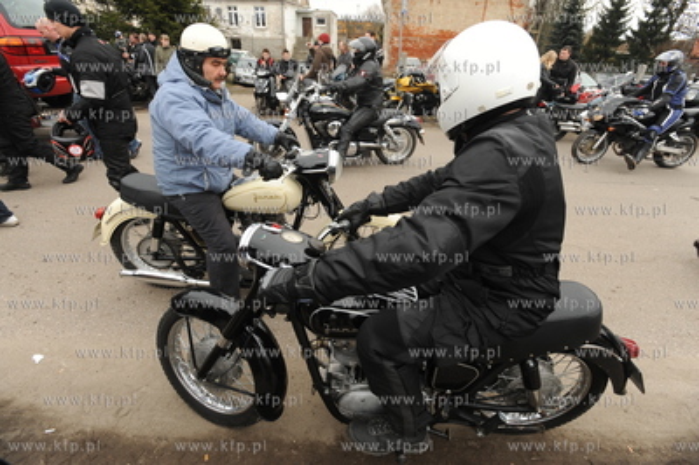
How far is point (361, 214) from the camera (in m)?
1.44
